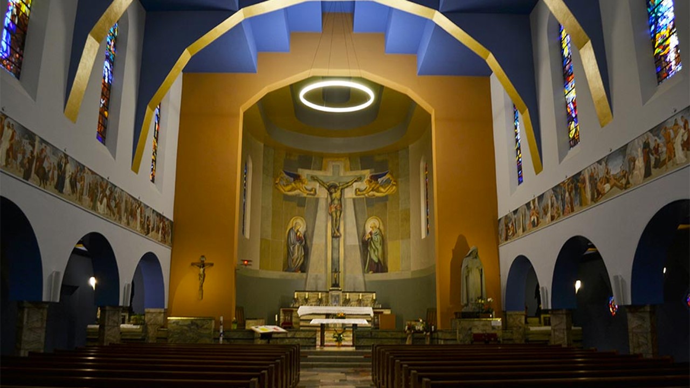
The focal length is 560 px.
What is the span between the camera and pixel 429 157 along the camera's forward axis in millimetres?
20109

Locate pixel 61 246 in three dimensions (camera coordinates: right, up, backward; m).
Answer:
(-4.76, -0.87, -9.36)

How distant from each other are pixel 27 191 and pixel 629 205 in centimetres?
928

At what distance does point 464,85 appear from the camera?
17.3 metres

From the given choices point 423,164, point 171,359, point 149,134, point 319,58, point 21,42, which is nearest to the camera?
point 171,359

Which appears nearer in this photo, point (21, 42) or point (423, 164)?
point (21, 42)

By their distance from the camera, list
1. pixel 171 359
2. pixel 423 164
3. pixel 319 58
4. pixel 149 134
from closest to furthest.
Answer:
pixel 171 359
pixel 149 134
pixel 319 58
pixel 423 164

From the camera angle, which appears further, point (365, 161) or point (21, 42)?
point (365, 161)

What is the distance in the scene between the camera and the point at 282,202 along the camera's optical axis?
75.4 ft

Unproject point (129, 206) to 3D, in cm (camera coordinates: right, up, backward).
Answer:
(-486, -27, -1255)

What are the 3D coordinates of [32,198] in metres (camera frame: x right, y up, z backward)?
(-4.70, -0.06, -8.40)

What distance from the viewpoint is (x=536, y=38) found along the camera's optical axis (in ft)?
45.4

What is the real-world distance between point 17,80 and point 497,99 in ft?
40.7

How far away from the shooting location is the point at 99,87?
11.2 m

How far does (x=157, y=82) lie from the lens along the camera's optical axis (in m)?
13.4

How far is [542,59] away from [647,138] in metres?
5.47

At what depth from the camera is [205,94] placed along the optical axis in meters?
16.9

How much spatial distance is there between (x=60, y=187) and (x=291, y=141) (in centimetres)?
1435

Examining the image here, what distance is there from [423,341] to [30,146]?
1116cm

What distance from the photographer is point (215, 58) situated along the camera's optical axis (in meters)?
16.3

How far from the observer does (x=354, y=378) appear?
36.3 feet

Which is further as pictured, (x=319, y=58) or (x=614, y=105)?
(x=319, y=58)

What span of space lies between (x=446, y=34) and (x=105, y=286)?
424 inches
